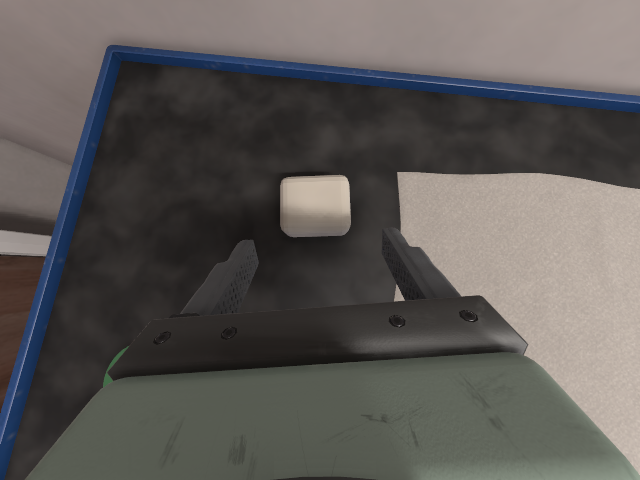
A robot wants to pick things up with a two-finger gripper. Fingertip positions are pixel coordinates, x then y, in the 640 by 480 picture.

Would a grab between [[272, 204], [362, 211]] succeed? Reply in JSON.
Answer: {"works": true}

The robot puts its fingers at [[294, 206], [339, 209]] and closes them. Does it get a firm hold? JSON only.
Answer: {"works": false, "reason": "too_narrow"}

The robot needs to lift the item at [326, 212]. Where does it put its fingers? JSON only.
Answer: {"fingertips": [[274, 211], [360, 209]]}

